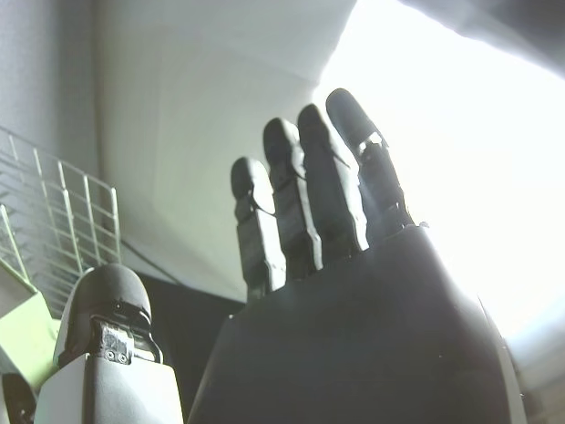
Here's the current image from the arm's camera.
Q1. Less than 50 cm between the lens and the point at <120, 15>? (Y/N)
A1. Y

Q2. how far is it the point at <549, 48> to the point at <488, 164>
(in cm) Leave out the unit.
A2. 14.4

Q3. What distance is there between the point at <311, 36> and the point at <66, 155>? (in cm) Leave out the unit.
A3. 33.9

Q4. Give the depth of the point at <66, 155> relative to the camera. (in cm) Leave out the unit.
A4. 39.1

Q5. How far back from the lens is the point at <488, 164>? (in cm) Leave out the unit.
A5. 39.3

